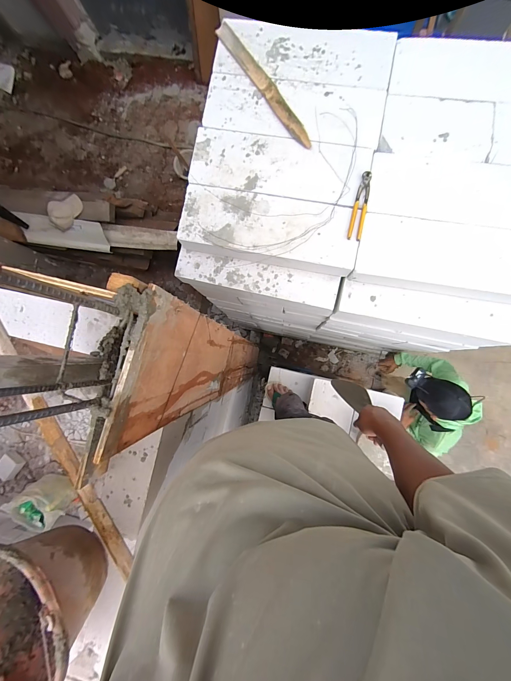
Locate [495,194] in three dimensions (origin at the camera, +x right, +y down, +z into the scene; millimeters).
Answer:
(737, -447, 864)

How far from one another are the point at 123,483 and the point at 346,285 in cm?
86.5

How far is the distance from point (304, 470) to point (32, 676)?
23.48 inches

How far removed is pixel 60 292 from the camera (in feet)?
0.82

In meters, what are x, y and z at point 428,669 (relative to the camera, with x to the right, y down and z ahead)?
(0.082, 0.155, 0.133)

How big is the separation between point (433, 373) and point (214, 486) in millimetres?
1625

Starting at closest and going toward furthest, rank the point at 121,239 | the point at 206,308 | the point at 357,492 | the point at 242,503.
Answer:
the point at 242,503 < the point at 357,492 < the point at 121,239 < the point at 206,308

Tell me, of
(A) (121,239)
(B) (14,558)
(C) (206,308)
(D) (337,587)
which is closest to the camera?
(D) (337,587)

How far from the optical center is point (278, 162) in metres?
0.93

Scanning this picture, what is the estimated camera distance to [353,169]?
893mm

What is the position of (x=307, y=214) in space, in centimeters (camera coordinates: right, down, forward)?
(16.7, -40.9, 91.0)

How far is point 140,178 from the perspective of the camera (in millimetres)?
2424

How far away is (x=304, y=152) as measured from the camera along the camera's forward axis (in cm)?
92.4

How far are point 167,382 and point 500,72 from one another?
1343mm

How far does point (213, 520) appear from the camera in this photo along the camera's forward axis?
0.28m

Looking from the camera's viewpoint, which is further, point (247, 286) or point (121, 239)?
point (121, 239)

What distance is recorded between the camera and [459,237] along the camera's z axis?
2.925 ft

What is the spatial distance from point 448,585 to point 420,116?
119.8 cm

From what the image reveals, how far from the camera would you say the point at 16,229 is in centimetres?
206.9

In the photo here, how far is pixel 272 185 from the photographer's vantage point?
93.1 cm

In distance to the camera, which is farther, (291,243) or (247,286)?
(247,286)

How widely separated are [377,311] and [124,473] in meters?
0.89

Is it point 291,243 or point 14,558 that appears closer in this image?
point 14,558
